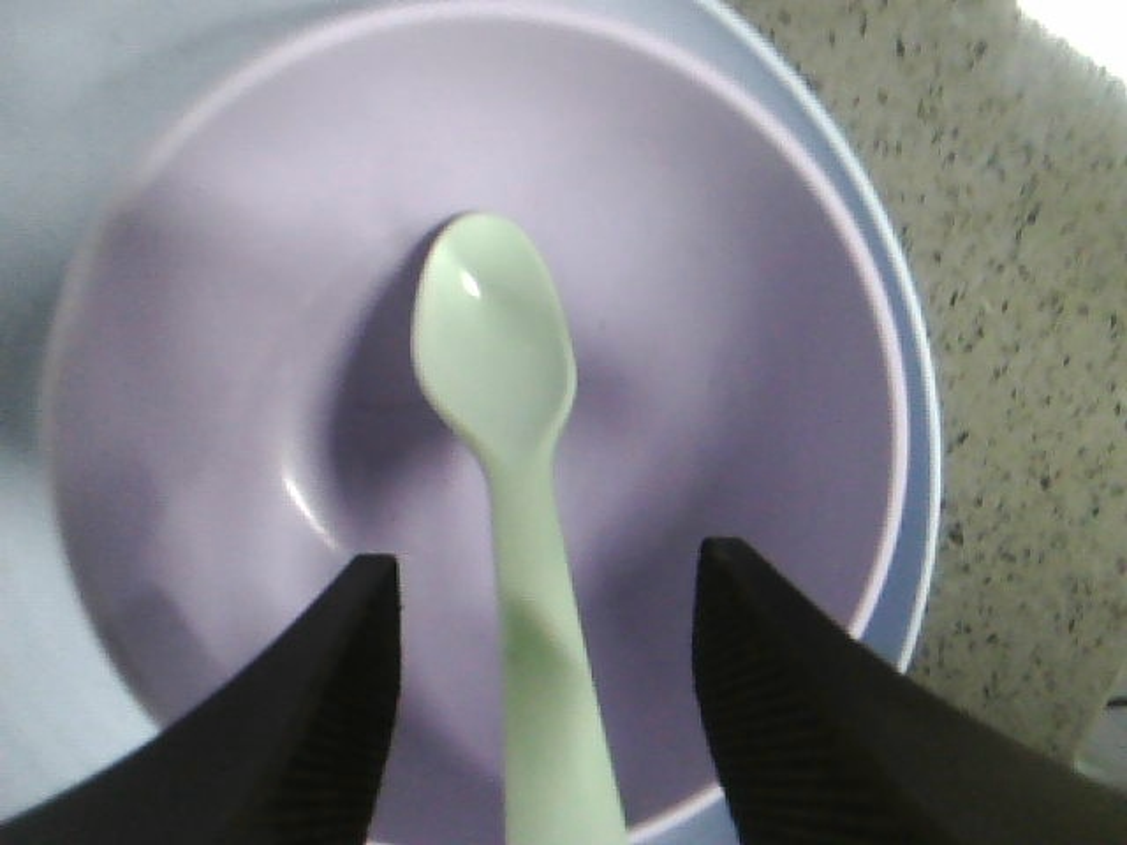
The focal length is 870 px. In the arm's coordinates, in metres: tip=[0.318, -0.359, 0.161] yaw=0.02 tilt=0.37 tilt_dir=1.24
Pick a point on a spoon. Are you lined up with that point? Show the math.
Spoon: at (490, 342)
Where the gripper would land: (514, 540)
Error right in the picture ≈ -0.004 m
Error up in the picture ≈ 0.037 m
Picture right, in the arm's axes = (cos(yaw), sin(yaw)) = (cos(0.02), sin(0.02)) = (1.000, 0.020)
Picture up, in the arm's axes = (-sin(yaw), cos(yaw)) = (-0.020, 1.000)
Move = error right · picture right + error up · picture up = -0.004 · (1.000, 0.020) + 0.037 · (-0.020, 1.000) = (-0.005, 0.037) m
Goal = tip + move = (0.318, -0.359) + (-0.005, 0.037) = (0.313, -0.322) m
Length of the move = √((-0.005)² + 0.037²) = 0.037 m
Lined up (within 0.02 m)? 0.037 ≥ 0.02, so no
